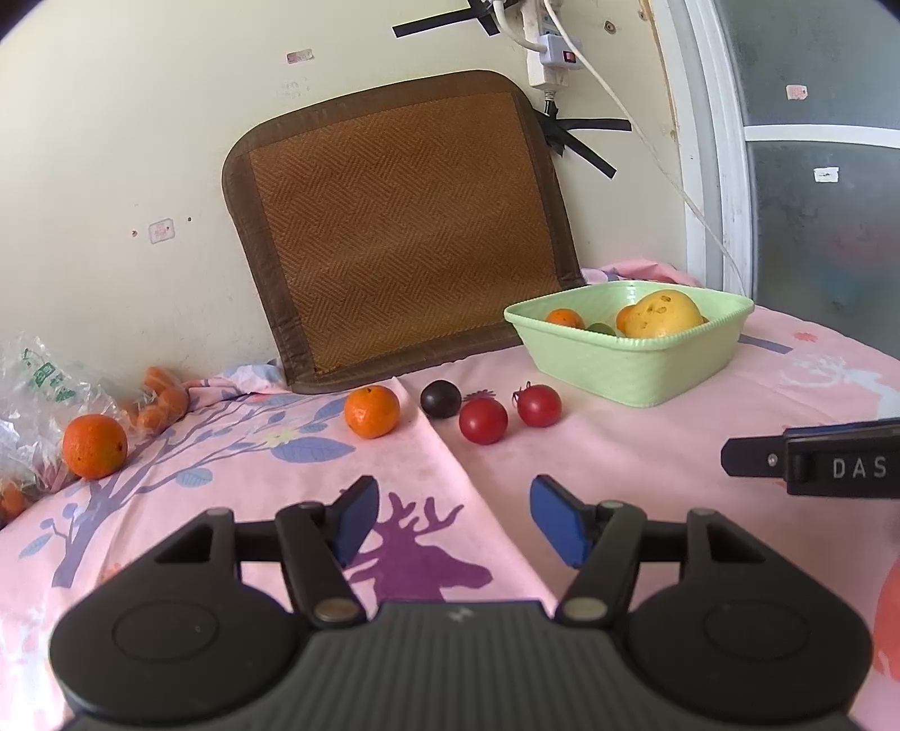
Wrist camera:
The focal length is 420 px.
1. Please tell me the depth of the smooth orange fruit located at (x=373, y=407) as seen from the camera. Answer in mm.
281 mm.
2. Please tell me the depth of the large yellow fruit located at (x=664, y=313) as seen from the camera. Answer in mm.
279 mm.
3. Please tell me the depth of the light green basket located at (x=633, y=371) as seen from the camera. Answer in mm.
253 mm.
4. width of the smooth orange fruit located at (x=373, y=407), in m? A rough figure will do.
0.04 m.
